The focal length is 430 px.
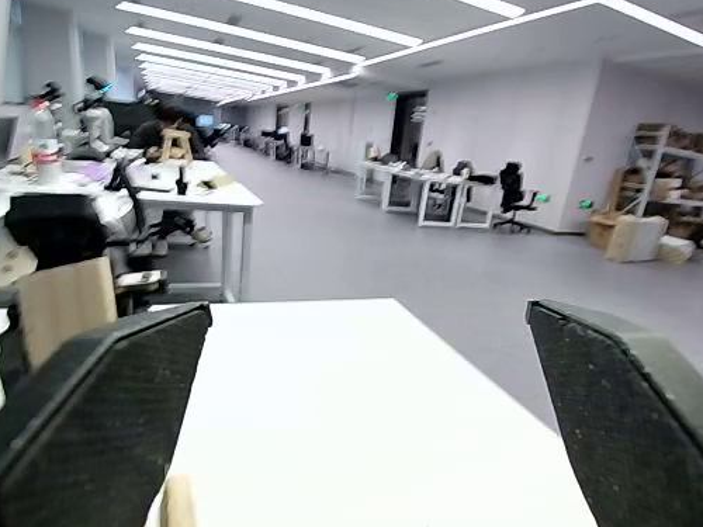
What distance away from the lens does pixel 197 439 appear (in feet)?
1.50

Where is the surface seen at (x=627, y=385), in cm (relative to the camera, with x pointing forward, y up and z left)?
(6.2, -1.8, -4.1)

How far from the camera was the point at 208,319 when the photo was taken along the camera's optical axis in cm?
10.1

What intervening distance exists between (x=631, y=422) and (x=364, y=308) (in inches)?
32.14

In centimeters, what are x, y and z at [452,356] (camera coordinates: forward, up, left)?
(70.5, -15.6, -16.9)

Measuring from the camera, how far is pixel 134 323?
7.6 cm

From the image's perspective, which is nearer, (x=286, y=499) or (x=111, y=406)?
(x=111, y=406)

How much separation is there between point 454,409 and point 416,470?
0.442 ft

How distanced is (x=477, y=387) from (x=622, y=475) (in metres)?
0.59

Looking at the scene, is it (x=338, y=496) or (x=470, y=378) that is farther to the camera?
(x=470, y=378)

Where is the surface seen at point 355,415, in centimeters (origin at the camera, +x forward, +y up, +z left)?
(52.6, -19.2, -0.5)

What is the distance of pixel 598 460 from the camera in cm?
6.9

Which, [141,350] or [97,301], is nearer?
[141,350]

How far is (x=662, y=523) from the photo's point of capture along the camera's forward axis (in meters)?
0.05

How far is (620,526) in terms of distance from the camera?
6.3 cm

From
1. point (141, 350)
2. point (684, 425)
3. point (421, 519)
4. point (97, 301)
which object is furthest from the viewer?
point (421, 519)

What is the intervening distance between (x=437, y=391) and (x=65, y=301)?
49.1 cm

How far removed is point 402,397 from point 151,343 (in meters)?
0.54

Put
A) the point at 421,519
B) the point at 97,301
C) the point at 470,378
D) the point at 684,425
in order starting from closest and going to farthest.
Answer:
the point at 684,425
the point at 97,301
the point at 421,519
the point at 470,378

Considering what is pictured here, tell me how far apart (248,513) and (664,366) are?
398 millimetres

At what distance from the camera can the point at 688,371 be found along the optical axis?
6.0 centimetres

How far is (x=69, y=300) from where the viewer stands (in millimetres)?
214

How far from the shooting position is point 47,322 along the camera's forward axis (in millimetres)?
211
